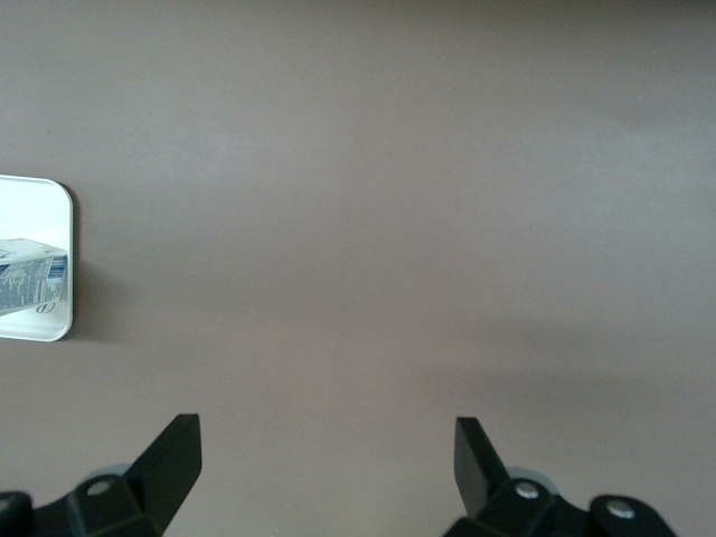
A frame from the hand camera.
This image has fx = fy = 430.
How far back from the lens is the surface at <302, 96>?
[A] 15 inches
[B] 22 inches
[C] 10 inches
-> B
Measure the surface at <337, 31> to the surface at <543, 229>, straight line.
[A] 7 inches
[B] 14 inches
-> B
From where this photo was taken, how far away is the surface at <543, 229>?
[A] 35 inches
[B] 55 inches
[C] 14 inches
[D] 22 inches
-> D
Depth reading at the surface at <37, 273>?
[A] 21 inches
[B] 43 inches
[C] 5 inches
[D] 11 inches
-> A
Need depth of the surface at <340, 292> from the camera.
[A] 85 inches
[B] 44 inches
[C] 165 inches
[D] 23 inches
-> D
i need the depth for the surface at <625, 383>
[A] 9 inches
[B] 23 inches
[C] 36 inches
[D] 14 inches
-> B
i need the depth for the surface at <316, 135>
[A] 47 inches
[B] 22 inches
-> B
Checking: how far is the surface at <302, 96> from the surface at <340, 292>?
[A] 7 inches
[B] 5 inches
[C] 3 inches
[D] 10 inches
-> D
